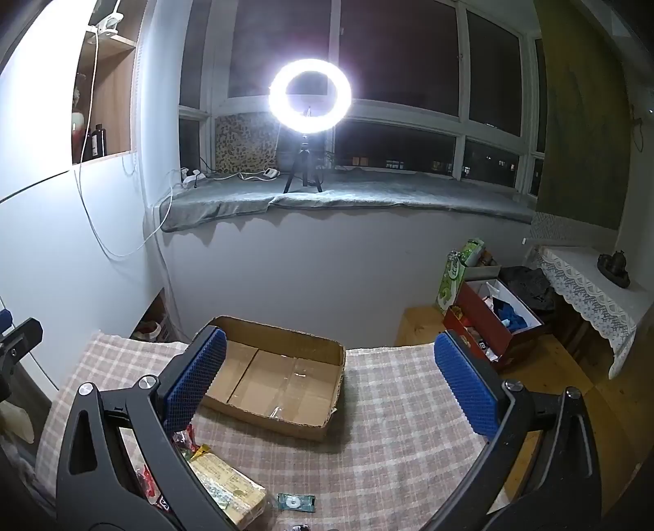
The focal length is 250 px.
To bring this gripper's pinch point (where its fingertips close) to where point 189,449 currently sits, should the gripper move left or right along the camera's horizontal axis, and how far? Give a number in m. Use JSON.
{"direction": "left", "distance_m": 0.199}

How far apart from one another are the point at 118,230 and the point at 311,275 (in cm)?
65.0

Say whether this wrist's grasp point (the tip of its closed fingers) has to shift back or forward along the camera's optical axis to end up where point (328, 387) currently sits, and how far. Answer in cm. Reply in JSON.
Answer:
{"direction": "forward", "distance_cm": 25.0}

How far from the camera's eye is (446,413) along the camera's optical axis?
325 millimetres

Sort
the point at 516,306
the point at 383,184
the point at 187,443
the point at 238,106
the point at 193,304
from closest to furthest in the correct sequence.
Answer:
1. the point at 187,443
2. the point at 516,306
3. the point at 193,304
4. the point at 383,184
5. the point at 238,106

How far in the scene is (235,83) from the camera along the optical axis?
3.678ft

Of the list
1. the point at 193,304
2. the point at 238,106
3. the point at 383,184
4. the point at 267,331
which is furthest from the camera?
the point at 238,106

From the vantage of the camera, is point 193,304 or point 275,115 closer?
point 275,115

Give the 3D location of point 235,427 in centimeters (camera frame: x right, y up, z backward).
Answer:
(-14.0, -25.8, -30.1)

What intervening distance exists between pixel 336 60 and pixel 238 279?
1288 mm

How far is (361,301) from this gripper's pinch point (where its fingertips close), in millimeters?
815

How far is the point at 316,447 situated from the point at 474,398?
0.315m

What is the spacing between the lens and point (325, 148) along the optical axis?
1314 mm

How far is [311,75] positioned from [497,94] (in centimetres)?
131.2

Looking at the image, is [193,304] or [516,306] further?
[193,304]

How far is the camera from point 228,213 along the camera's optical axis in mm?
726

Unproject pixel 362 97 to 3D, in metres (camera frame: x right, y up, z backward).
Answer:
(0.198, 0.928, -1.233)

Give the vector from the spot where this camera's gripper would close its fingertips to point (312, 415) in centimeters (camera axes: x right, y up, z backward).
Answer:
(-2.4, -20.4, -20.2)

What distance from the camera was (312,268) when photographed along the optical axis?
2.774 feet

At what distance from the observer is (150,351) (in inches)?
15.74

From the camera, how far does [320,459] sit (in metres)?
0.267

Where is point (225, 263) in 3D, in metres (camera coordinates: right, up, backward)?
(-0.347, -0.017, -0.806)

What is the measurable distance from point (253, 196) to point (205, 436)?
656 mm

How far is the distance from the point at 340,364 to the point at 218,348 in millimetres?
356

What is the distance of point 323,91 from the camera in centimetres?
118.8

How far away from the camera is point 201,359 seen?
0.084 m

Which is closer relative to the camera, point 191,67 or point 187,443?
point 187,443
